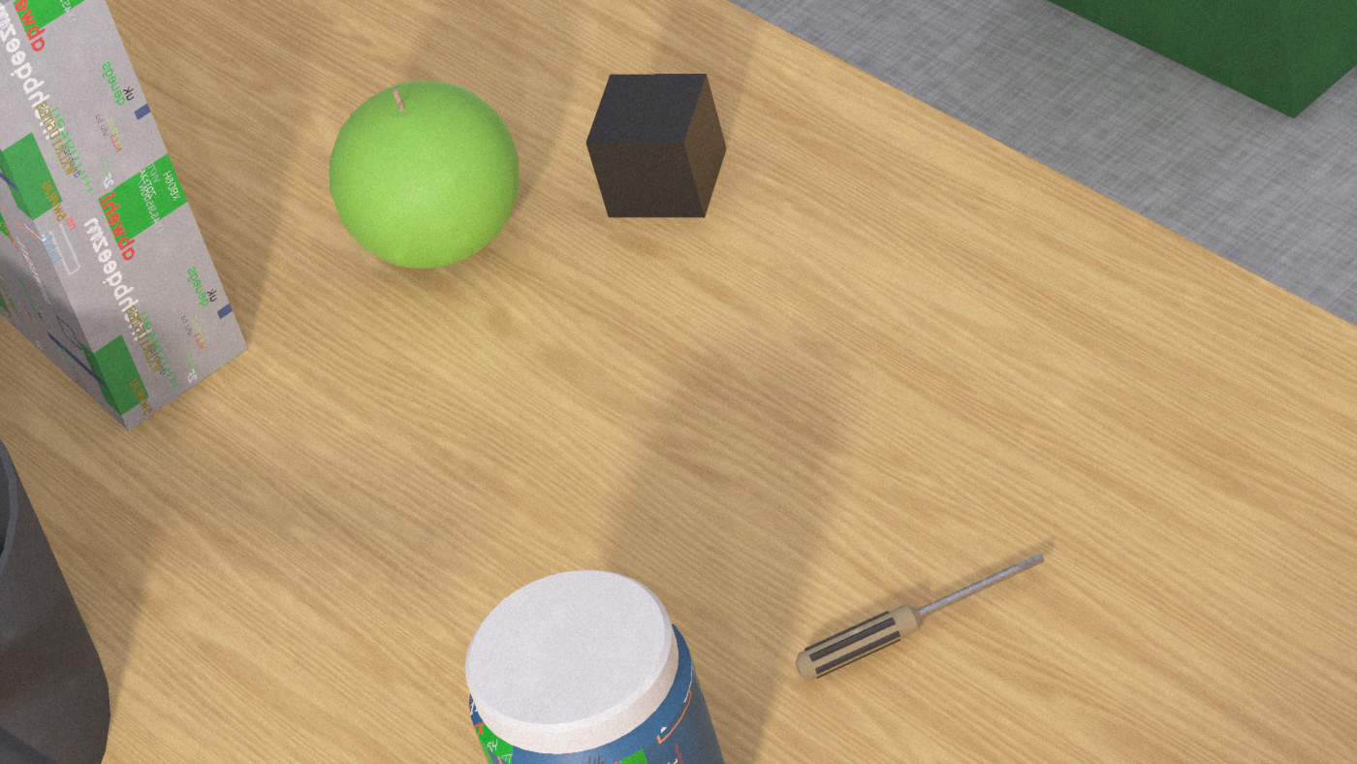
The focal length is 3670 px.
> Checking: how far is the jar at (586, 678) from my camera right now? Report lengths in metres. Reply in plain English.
Maybe 1.22 m.
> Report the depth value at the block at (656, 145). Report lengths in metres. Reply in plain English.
Maybe 1.50 m.
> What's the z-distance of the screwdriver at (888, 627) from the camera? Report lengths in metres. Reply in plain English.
About 1.33 m.
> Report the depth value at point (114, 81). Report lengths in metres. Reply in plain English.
Roughly 1.41 m.
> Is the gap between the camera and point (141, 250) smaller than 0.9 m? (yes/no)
No.
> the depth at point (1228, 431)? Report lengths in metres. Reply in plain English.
1.38 m.
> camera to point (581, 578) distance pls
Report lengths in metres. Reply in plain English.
Looks like 1.25 m.
